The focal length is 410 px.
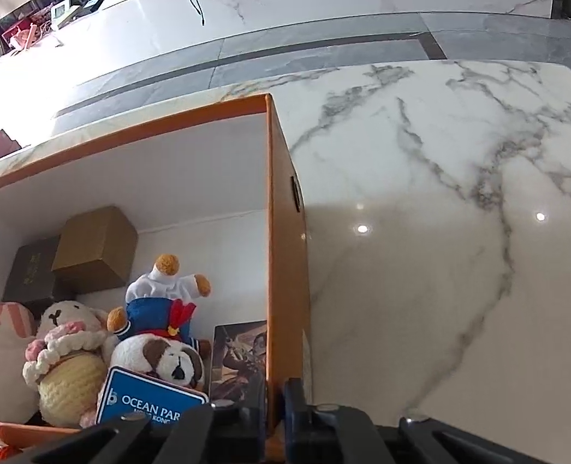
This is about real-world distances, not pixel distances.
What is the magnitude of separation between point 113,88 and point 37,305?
1454 millimetres

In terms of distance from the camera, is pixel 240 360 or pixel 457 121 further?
pixel 457 121

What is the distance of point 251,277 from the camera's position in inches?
12.26

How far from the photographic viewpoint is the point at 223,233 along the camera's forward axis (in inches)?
13.54

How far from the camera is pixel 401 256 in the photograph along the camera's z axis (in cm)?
29.9

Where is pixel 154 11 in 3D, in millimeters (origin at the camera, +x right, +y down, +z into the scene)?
(-508, -900, 1414)

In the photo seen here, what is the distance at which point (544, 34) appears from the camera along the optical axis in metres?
1.222

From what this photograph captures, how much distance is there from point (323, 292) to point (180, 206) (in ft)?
0.462

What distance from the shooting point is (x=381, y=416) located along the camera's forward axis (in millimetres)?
232

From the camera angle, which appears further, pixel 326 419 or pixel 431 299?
pixel 431 299

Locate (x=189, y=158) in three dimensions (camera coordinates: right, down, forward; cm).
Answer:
(-7.1, -5.6, 29.9)

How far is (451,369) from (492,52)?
1.298 meters

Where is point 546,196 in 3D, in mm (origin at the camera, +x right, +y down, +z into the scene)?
(227, -39, 306)

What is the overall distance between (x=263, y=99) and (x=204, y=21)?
145.7cm

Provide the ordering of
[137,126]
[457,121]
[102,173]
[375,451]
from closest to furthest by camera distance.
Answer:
[375,451] < [137,126] < [102,173] < [457,121]

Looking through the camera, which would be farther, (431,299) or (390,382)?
(431,299)

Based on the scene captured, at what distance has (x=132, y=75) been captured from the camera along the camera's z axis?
1531 mm

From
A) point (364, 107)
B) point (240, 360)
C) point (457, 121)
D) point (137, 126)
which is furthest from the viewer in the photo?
point (364, 107)

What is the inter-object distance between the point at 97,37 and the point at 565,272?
5.900ft

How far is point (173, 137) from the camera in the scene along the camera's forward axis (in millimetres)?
281

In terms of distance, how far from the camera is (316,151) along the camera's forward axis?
15.30 inches

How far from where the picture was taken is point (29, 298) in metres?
0.308

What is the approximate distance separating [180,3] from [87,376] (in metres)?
1.567
